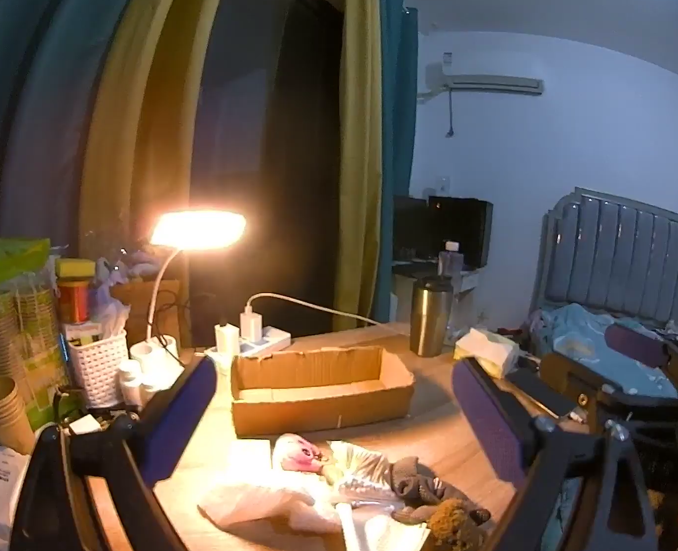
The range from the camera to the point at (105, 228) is 47.0 centimetres.
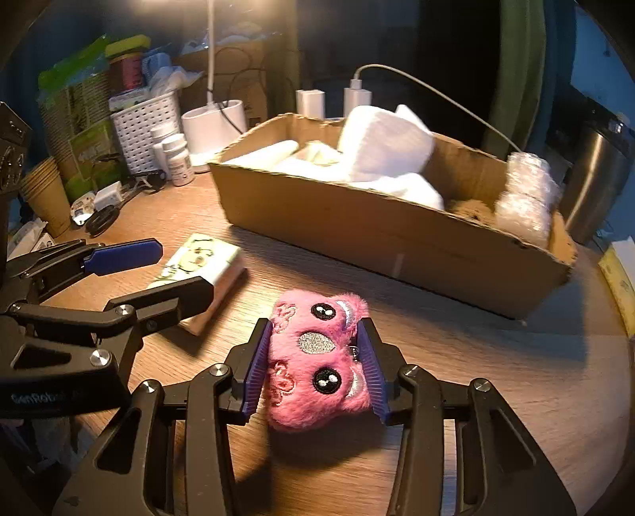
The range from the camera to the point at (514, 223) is 13.0 centimetres.
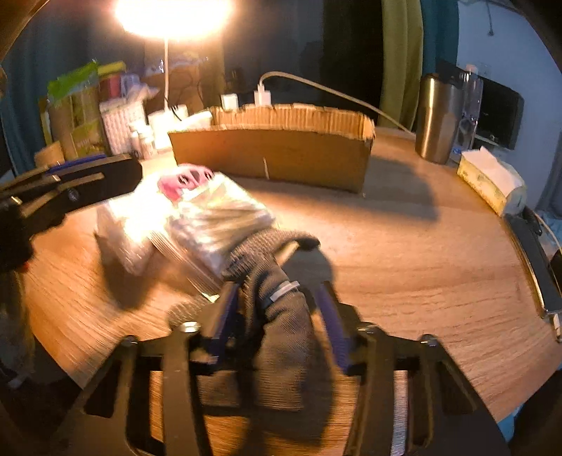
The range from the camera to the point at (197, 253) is 14.1 centimetres.
